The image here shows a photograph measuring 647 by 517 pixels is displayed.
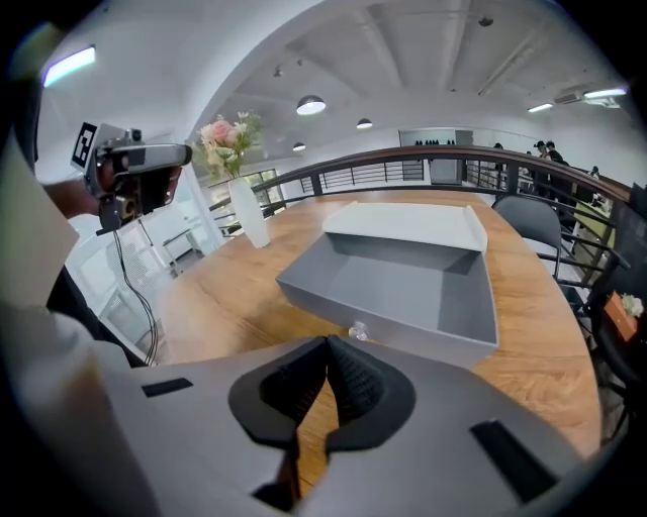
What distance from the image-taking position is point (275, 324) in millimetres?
221

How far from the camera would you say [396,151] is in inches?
28.22

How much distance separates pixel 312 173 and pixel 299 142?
545.2 cm

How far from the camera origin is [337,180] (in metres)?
5.76

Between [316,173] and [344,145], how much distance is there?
5399mm

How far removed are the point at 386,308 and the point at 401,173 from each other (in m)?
6.77

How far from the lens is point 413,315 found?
17.6 cm

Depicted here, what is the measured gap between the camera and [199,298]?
0.32 metres

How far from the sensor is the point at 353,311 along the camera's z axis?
154mm

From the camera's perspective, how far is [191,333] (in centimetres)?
23.1

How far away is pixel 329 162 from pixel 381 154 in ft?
1.20

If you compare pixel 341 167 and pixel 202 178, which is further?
pixel 202 178

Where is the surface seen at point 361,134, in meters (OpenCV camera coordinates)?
(1.299, -4.652, 4.601)

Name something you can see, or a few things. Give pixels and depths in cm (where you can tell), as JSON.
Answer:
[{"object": "white vase", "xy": [252, 217], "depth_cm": 41.5}, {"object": "small clear knob", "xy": [357, 331]}]

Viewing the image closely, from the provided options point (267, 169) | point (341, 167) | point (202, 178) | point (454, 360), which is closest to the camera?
point (454, 360)

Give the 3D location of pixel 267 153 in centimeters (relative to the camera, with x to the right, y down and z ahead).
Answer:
(-222.6, -408.0, 490.1)

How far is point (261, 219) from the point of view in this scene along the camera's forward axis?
43.6cm

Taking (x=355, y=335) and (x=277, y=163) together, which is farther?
(x=277, y=163)
